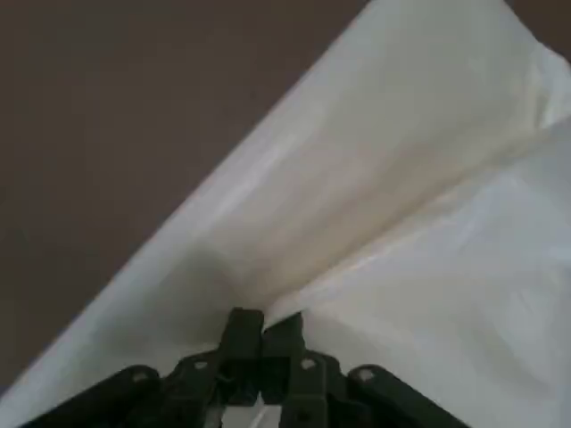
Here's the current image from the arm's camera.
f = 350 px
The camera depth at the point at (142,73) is 17.8 cm.
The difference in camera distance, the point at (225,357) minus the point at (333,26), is -8.3 cm.
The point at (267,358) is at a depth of 10.8 cm.
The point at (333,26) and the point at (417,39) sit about 4.6 cm from each other.
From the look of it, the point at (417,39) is 17.9 cm from the camera.
